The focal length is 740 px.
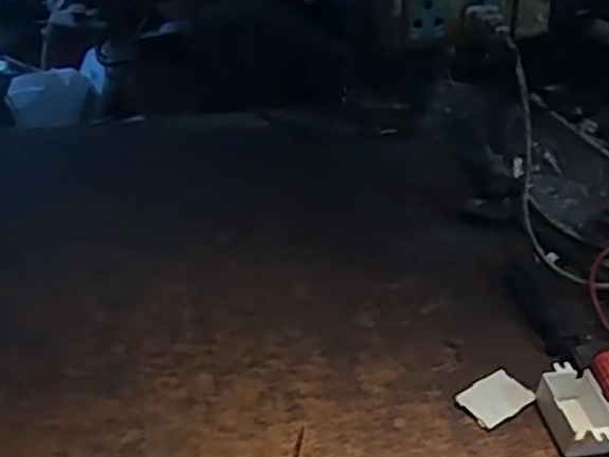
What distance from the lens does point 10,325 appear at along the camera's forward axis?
0.422 m

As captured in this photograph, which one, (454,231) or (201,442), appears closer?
(201,442)

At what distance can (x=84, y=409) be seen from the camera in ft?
1.241

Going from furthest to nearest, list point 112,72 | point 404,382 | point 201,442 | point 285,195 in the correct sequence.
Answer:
point 112,72, point 285,195, point 404,382, point 201,442

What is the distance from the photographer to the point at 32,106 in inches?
72.95

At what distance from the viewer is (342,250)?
507mm

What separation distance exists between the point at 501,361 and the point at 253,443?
0.151m

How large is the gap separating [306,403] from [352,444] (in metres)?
0.036

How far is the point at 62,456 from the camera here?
1.159 feet

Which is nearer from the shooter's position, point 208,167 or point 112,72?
point 208,167

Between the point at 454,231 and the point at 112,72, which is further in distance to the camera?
the point at 112,72

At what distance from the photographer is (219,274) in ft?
1.548

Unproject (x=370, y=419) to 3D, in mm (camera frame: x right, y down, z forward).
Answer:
(35, 101, 382)

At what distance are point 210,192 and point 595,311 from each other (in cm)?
28.1

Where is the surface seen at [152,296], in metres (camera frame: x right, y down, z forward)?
(-0.092, 0.041, 0.450)

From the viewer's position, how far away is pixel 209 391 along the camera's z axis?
1.290 ft

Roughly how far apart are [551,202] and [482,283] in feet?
0.408

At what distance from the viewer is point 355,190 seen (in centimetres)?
56.7

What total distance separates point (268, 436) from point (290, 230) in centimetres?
18.1

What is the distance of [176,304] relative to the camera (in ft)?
1.462

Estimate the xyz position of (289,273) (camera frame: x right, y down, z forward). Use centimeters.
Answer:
(-1.0, 2.9, 48.0)

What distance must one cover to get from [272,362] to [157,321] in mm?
74

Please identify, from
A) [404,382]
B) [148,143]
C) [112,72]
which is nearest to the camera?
[404,382]
